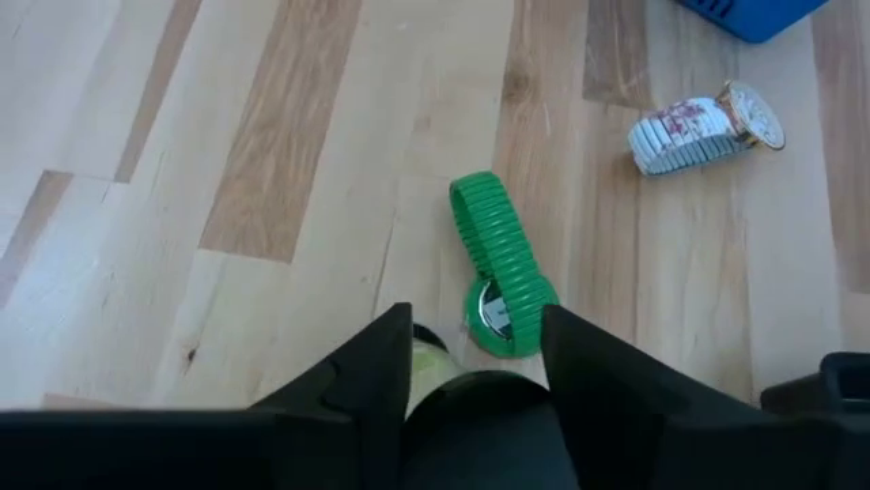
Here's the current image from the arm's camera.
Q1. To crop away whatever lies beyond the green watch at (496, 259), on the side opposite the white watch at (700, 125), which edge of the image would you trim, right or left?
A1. left

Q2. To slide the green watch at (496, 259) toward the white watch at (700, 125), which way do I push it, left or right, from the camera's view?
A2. right

